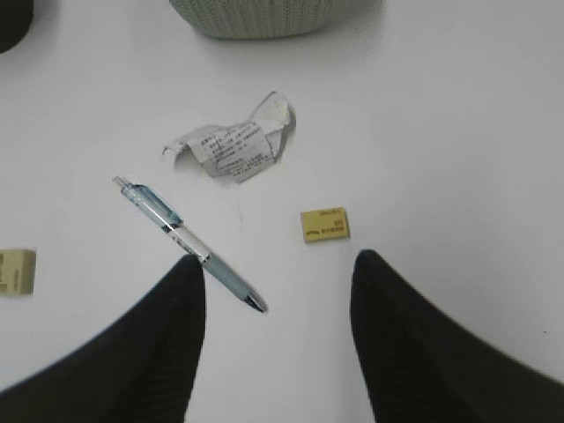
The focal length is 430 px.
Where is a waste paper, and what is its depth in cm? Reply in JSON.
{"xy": [231, 145], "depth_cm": 29.6}
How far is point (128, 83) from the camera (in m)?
0.34
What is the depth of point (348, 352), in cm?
30.1
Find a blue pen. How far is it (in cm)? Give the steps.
Location: (189, 246)
Edges: (120, 177), (267, 311)
Span in pixels = √((267 − 120)² + (311 − 177)²) = 199 px
Real span ≈ 14.8 cm
Distance = focal length × real span / span in pixels = 430 × 14.8 / 199 = 32.0 cm
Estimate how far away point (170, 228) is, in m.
0.31
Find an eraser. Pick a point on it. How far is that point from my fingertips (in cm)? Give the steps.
Where the fingertips would meet: pixel (279, 286), depth ≈ 12.1 cm
Eraser: pixel (325, 225), depth ≈ 30.8 cm
Forward = object depth − fingertip depth = 30.8 − 12.1 = 18.7 cm
Right of the fingertips ≈ 3.1 cm
Down from the fingertips ≈ -0.4 cm
Total distance = √(forward² + right² + down²) = √(18.7² + 3.1² + (-0.4)²) = 19.0 cm
